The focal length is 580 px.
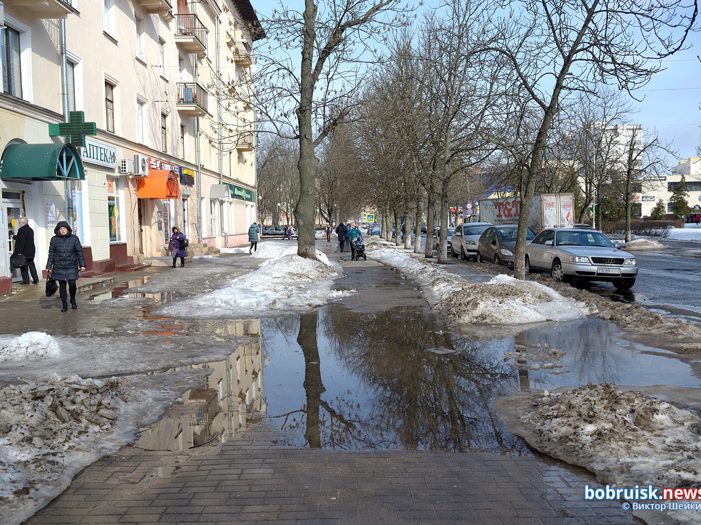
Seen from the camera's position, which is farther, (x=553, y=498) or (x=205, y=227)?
(x=205, y=227)

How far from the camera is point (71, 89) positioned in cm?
1716

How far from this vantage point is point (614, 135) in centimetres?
3691

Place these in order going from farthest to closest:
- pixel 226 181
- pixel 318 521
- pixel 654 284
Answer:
pixel 226 181 → pixel 654 284 → pixel 318 521

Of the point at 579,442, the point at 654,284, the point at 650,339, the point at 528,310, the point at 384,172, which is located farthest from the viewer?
the point at 384,172

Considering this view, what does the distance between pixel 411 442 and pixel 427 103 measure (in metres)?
20.4

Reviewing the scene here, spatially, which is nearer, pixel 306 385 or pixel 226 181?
pixel 306 385

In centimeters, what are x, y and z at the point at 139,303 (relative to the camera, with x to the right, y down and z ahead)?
(-449, 87, 1237)

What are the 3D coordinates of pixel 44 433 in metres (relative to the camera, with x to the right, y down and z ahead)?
(-2.26, 1.27, 4.29)

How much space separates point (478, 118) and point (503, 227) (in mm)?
5763

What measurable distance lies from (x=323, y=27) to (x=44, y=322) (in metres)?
12.4

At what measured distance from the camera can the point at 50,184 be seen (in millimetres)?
15774

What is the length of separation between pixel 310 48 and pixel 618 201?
37.9 meters

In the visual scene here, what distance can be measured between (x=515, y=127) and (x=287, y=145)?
173ft

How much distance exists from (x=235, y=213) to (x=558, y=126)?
24.5 metres

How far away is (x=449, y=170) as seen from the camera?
23.6m

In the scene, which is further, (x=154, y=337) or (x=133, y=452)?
(x=154, y=337)

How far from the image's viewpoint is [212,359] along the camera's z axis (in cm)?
710

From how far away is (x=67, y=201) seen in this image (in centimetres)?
1635

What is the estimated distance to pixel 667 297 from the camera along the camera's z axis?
42.7 ft

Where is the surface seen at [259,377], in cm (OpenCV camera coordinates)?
(-100, 127, 640)

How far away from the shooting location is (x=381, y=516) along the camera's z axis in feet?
11.0

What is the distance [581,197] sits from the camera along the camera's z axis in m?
56.5
